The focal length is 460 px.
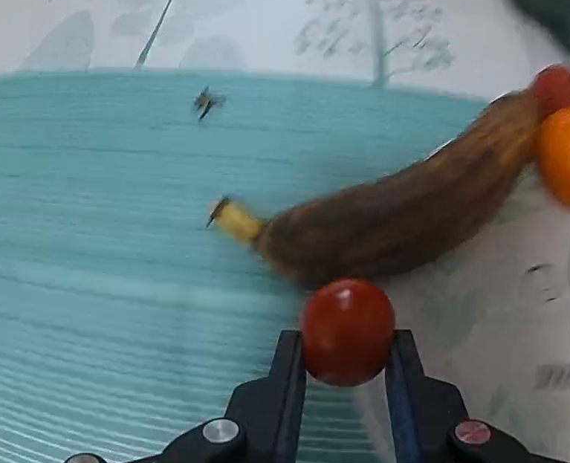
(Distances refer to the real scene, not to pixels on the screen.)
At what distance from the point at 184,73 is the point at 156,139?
4.2cm

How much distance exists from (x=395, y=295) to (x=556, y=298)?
7.2 centimetres

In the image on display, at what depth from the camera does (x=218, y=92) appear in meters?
0.215

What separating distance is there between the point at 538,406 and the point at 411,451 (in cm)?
11.1

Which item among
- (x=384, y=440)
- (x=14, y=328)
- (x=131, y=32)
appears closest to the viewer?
(x=384, y=440)

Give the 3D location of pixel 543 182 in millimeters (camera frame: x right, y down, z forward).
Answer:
(120, -23, 189)

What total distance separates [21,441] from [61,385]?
0.032 metres

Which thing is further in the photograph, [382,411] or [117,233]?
[117,233]

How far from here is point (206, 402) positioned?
0.515 ft

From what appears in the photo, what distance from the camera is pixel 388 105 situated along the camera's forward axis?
0.685 ft

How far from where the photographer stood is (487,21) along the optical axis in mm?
236

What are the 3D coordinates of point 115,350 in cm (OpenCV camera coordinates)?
(-6.7, 4.6, 16.5)

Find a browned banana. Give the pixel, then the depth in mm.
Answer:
(392, 214), 151 mm

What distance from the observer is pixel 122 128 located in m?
0.208

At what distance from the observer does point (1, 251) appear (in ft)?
0.603

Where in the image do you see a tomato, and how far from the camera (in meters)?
(348, 331), 0.103 meters

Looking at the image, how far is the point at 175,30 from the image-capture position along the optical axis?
235 mm

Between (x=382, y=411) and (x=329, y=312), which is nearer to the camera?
(x=329, y=312)

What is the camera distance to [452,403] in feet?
0.265
